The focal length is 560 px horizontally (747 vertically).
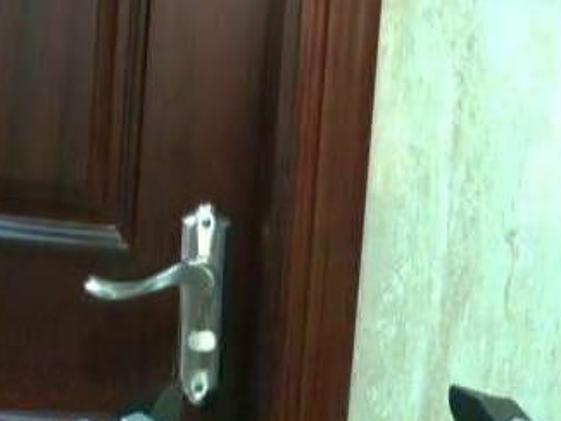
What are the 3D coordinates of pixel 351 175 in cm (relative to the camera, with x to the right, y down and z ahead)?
(5.6, -2.1, 44.9)

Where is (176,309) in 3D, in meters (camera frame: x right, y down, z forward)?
(-0.099, 0.071, 0.542)

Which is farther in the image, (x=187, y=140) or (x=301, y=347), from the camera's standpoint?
(x=187, y=140)

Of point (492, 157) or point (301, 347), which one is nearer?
point (301, 347)

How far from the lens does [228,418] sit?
548 millimetres

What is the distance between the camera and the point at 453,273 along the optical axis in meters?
0.49

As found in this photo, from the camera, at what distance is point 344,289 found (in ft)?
1.48

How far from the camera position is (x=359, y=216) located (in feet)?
1.48

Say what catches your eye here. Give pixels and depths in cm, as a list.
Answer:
- handle [199,283]: 50.7 cm

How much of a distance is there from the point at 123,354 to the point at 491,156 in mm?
364

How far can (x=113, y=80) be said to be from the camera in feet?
1.71

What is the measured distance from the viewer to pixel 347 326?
452 millimetres

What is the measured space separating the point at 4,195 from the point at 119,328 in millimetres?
137

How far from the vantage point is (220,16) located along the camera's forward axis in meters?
0.54

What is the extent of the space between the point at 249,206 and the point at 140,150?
0.11m

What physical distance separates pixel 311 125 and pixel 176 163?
0.498 feet

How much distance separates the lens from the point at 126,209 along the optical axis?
530mm
